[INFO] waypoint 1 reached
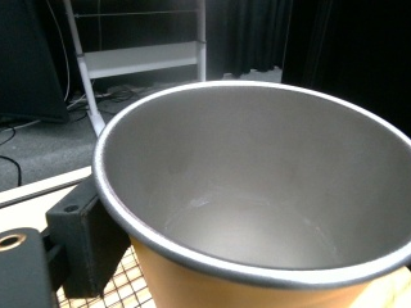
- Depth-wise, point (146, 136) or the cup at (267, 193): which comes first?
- point (146, 136)
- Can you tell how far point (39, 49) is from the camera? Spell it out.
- one hundred thirty centimetres
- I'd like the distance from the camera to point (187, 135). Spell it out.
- twelve centimetres
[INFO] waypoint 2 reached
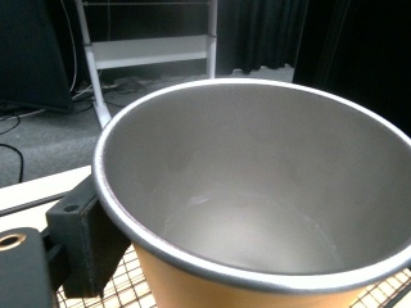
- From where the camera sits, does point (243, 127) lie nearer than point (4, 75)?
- yep
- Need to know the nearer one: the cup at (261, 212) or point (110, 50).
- the cup at (261, 212)
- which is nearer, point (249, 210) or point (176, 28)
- point (249, 210)
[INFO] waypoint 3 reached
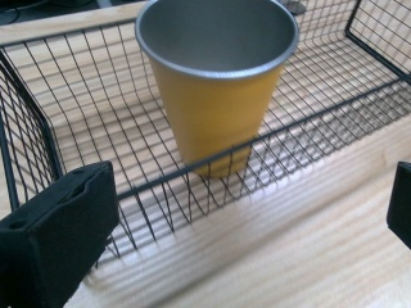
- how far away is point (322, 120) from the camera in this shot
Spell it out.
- twenty-six centimetres
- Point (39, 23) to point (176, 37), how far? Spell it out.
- twenty-five centimetres
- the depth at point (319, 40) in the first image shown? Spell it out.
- one hundred thirty-two centimetres
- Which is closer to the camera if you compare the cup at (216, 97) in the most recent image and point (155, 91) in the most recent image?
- the cup at (216, 97) in the most recent image
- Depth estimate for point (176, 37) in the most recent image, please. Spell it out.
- eighteen centimetres
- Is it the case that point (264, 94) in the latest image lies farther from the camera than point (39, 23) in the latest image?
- nope
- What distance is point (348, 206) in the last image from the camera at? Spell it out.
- twenty-one centimetres
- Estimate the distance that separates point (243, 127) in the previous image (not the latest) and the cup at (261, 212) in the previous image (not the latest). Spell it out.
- four centimetres
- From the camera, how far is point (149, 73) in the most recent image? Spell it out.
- twenty-nine centimetres
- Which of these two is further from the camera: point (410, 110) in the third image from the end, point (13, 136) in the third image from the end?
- point (13, 136) in the third image from the end
